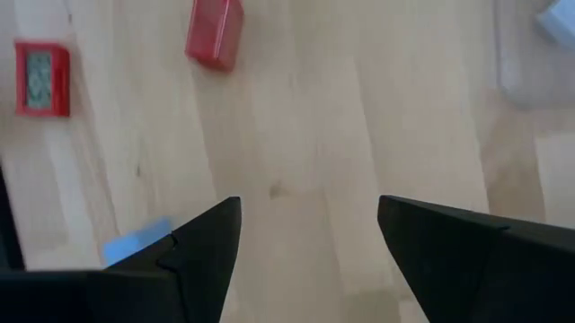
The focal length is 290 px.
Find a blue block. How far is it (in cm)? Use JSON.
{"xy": [136, 242], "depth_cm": 20.8}
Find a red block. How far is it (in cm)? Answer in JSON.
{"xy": [214, 31], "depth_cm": 20.9}
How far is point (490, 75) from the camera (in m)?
0.251
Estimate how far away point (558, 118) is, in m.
0.252
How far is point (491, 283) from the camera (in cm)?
5.7
